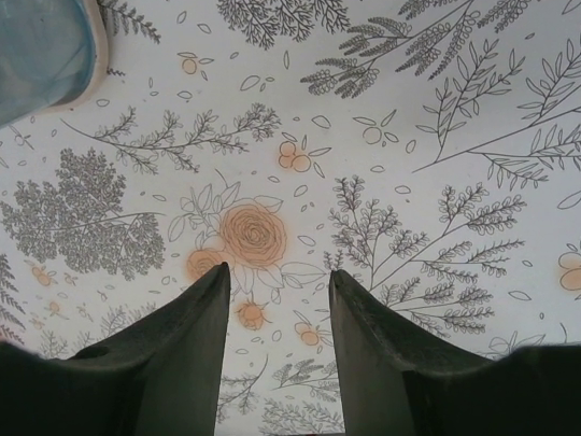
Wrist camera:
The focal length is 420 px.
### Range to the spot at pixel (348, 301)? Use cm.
11.0 centimeters.

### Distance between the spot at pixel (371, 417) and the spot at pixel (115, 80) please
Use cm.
20.9 centimeters.

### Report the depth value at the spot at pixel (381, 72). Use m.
0.181 meters.

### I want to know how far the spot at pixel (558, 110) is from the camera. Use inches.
6.6 inches.

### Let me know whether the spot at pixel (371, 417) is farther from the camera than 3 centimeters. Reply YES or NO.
YES.

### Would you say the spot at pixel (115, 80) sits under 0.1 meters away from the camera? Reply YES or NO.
NO.

